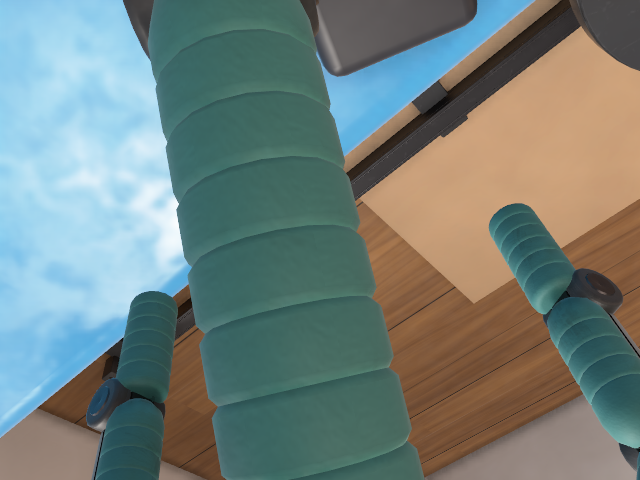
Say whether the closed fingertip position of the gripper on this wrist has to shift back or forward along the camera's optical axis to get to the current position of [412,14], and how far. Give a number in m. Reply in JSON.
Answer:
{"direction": "forward", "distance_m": 0.062}

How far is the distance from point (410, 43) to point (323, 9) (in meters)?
0.040

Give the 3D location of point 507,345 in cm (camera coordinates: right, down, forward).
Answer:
(50.6, 28.5, 156.7)

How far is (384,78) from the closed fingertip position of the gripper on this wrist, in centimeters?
12.5

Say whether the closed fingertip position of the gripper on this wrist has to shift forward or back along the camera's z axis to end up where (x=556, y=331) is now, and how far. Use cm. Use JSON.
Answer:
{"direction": "back", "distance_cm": 2.0}

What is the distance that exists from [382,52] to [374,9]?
0.019m

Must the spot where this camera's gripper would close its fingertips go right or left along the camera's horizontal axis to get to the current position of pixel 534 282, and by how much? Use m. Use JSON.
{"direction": "right", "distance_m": 0.066}

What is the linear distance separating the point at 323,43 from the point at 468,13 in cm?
6.1

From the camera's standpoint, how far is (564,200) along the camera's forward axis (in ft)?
4.157

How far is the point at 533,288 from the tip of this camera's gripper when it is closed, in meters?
0.074

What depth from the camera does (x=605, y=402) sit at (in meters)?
0.137

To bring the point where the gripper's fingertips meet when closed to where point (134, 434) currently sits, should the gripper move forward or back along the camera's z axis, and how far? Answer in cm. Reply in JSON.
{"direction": "back", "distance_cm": 2.1}

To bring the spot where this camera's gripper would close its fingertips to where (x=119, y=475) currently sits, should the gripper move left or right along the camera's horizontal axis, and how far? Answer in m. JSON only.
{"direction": "left", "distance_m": 0.046}

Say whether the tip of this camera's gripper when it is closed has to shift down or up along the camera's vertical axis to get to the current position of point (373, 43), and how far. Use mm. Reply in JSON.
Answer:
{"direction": "up", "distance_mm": 63}

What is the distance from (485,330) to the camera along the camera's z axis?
1518 millimetres

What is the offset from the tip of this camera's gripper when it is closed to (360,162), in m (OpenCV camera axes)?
(0.084, -0.134, 0.973)

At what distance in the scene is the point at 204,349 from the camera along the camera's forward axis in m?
0.047

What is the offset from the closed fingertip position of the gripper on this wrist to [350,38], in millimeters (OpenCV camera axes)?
(17, -64, 65)

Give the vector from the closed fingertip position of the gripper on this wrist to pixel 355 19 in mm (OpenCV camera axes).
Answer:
(18, -70, 61)

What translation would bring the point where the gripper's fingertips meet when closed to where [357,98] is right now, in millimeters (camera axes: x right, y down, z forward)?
(22, -50, 110)
